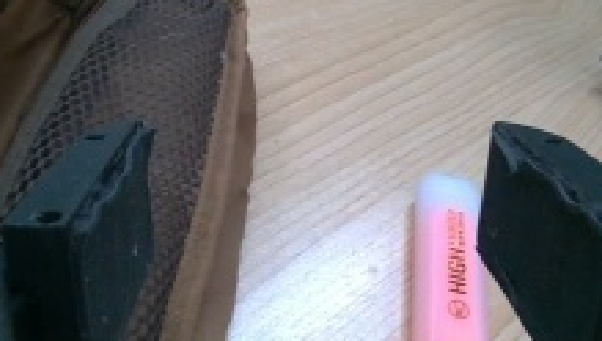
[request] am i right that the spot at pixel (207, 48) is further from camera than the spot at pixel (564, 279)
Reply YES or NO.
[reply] YES
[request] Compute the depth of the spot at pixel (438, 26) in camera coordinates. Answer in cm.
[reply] 35.0
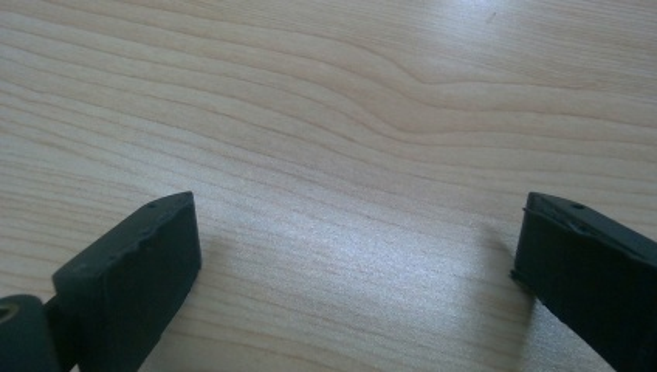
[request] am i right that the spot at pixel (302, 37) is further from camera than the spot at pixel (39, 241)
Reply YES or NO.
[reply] YES
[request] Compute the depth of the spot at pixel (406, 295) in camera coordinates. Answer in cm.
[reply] 9.7
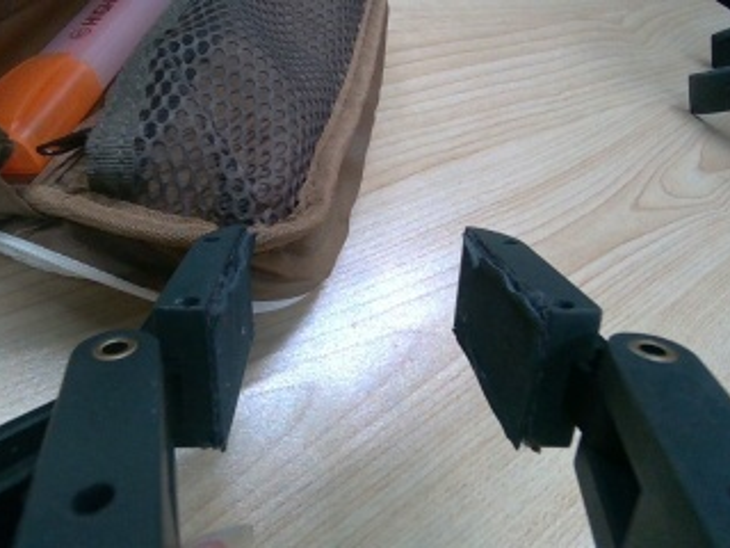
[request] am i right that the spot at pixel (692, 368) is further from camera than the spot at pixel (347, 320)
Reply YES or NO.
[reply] NO
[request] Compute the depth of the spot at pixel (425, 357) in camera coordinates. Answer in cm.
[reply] 15.1
